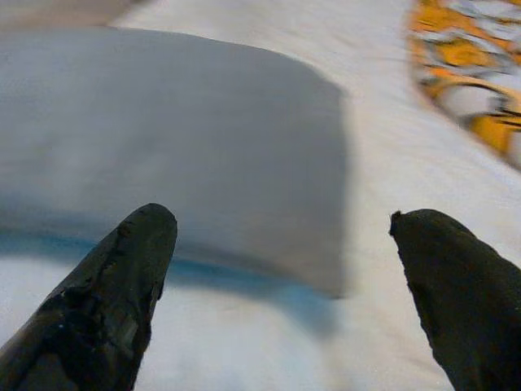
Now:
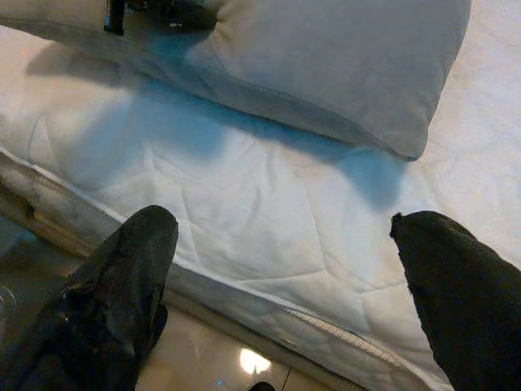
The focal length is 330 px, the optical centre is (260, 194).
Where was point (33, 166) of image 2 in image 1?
out of view
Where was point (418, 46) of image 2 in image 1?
[311, 183]
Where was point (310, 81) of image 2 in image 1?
[215, 236]
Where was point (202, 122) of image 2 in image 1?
hidden
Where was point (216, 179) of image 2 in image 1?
hidden
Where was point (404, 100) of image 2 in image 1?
[313, 239]
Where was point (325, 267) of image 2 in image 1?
out of view
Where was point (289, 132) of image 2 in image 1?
[211, 276]
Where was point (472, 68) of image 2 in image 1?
[371, 173]
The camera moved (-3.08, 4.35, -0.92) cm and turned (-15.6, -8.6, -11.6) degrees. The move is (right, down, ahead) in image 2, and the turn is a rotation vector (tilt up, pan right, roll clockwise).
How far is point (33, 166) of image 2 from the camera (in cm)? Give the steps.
In image 1: out of view, so can't triangulate
Estimated depth ≈ 34.8 cm
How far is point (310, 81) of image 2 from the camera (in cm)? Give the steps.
In image 1: (215, 236)
Lens distortion: small
With the camera's turn undone = (215, 236) rotated by (15.6, 8.6, 11.6) degrees = (266, 141)
Shift in y = 141 - 81 = 60 px
Pixels from centre = 141 - 194 = -53 px
Depth = (focal length * move down - pixels from centre * move ahead) / shift = (330 * 4.35 - (-53) * (-0.92)) / 60 = (1435.5 - 48.76) / 60 = 1386.74 / 60 = 23.1 cm
